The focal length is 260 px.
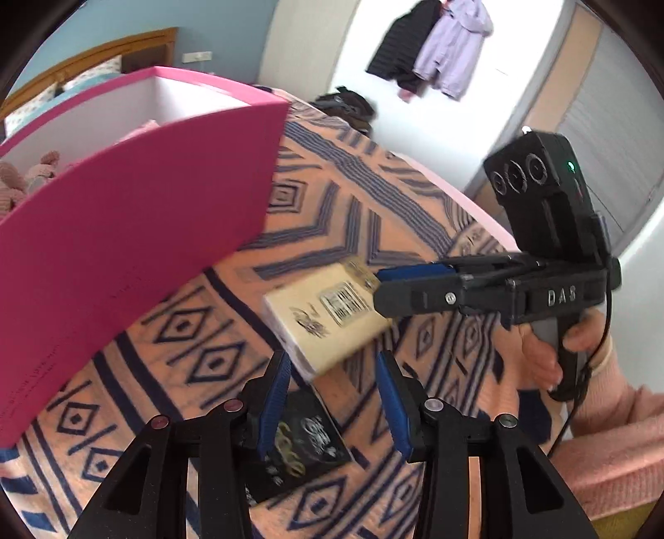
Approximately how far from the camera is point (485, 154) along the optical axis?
101.2 centimetres

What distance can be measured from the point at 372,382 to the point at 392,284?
64 millimetres

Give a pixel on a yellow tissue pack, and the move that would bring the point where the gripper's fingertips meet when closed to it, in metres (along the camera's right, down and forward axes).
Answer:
[324,314], offset (-0.005, -0.023, 0.006)

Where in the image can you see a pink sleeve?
(622,442)

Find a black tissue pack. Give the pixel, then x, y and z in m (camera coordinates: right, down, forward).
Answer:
[307,439], at (-0.013, 0.075, 0.115)

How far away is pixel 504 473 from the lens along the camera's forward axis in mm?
44

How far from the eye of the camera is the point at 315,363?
122 mm

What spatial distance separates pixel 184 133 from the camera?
0.08 m

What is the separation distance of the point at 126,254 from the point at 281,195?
15.9cm

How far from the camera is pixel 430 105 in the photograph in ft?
3.43

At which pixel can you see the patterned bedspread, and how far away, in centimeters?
[373,199], 26.3 centimeters

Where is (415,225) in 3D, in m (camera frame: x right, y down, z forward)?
(0.089, -0.073, 0.261)

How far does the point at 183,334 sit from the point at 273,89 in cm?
54.5

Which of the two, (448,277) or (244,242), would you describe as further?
(244,242)

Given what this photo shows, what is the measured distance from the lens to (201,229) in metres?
0.13

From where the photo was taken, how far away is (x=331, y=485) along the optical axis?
0.10 metres

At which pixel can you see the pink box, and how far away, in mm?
(124, 257), 90 mm

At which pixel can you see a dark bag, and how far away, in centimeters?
(344, 103), 116.6 centimeters

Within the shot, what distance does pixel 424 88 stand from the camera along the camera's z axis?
1002 mm

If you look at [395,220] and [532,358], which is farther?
[395,220]

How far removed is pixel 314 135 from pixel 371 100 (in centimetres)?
135.9

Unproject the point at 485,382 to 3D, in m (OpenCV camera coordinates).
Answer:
(0.121, 0.072, 0.169)

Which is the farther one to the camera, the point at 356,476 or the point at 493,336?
the point at 493,336
